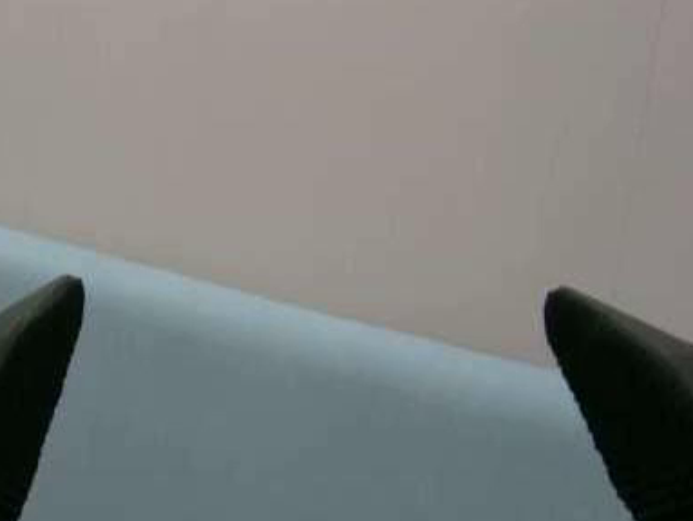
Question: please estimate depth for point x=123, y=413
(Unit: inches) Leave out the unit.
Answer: 29.7

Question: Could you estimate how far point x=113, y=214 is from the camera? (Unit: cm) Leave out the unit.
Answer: 89.3

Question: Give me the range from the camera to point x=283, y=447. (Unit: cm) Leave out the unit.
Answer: 71.8

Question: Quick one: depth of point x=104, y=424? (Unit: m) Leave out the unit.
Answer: 0.761

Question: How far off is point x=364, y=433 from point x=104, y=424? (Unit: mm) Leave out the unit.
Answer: 358

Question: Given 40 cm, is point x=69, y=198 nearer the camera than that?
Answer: No.

